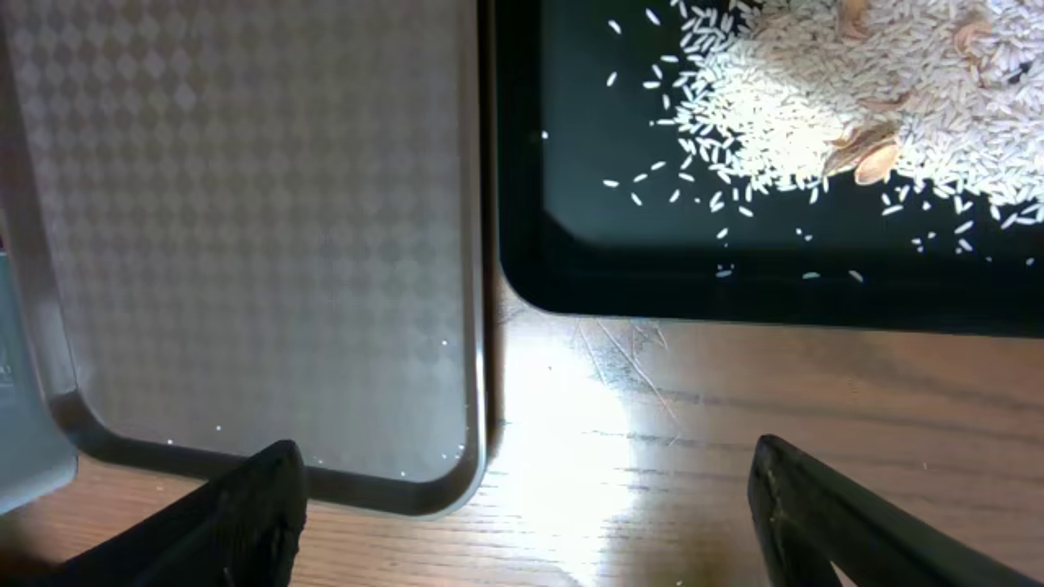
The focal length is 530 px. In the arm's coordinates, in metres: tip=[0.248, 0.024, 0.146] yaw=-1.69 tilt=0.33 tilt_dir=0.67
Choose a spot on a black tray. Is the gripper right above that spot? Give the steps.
Black tray: pixel (610, 258)
Where the gripper would land: (590, 324)
Gap right in the picture ≈ 0.005 m
Gap up in the picture ≈ 0.021 m
Picture right, in the arm's axes = (cos(yaw), sin(yaw)) = (cos(-1.69), sin(-1.69)) = (-0.119, -0.993)
Picture up, in the arm's axes = (-sin(yaw), cos(yaw)) = (0.993, -0.119)
Move = gap right × picture right + gap up × picture up = 0.005 × (-0.119, -0.993) + 0.021 × (0.993, -0.119) = (0.020, -0.007) m
New position = tip + move = (0.248, 0.024) + (0.020, -0.007) = (0.268, 0.017) m
Length of the move = √(0.020² + (-0.007)²) = 0.021 m
Lined up (within 0.02 m)? 0.021 ≥ 0.02, so no
